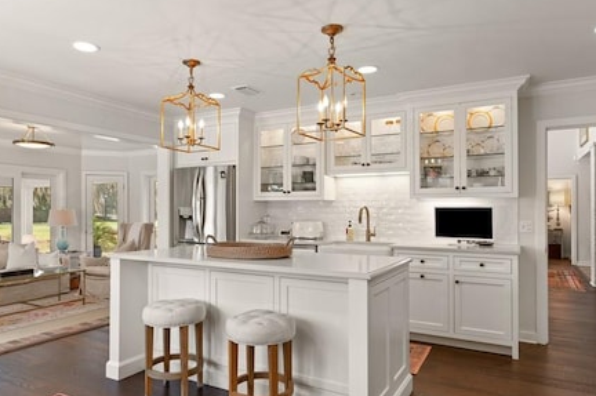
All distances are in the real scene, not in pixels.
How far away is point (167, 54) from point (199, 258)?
1.62 metres

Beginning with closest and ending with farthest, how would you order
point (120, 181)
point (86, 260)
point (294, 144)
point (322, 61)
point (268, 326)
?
point (268, 326) < point (322, 61) < point (294, 144) < point (86, 260) < point (120, 181)

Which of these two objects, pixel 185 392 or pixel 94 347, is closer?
pixel 185 392

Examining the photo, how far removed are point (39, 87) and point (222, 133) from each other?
6.68 ft

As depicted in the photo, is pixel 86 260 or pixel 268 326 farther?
pixel 86 260

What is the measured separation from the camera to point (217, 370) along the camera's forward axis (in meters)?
3.18

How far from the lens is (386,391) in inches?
105

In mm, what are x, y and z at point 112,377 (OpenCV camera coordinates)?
(-1434, 1382, 3283)

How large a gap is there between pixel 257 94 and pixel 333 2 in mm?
2123

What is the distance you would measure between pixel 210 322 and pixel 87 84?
263 centimetres

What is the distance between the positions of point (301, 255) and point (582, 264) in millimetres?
9102

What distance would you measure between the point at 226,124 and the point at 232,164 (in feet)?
1.65

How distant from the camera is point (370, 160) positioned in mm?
4898

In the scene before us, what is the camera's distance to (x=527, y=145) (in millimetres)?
4452

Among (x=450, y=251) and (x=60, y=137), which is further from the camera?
(x=60, y=137)

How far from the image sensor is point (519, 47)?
3.37 m

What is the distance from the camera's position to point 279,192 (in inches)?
211

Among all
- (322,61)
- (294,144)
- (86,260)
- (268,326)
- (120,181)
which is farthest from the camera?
(120,181)

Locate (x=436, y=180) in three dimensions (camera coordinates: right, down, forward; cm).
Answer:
(140, -18, 453)

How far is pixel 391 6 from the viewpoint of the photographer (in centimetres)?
265

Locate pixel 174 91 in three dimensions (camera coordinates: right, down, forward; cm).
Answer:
(-128, -109, 447)

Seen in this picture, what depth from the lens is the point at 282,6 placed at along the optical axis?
2632mm

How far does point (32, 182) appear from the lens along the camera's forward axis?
8121 mm
